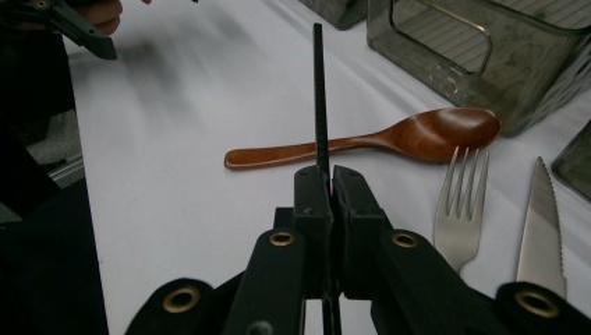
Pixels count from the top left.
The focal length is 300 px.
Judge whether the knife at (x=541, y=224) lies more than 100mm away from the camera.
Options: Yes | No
Yes
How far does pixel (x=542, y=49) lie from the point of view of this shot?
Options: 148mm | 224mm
148mm
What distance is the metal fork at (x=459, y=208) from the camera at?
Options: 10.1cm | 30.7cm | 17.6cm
17.6cm
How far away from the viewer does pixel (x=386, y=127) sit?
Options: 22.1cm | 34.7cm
22.1cm
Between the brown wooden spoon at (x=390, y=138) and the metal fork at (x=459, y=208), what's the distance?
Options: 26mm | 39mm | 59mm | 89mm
59mm
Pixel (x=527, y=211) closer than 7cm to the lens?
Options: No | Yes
No
